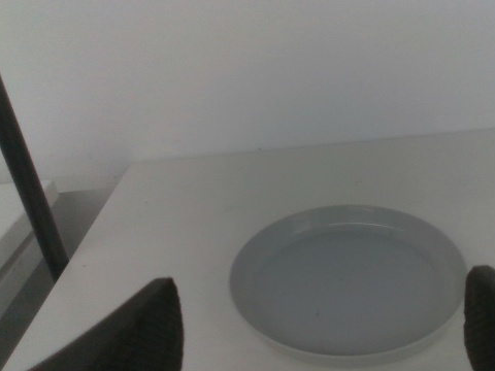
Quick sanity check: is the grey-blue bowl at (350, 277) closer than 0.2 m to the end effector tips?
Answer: nope
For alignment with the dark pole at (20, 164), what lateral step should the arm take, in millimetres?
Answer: left by 251 mm
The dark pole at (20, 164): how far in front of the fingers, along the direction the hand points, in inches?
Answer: 11.0 in
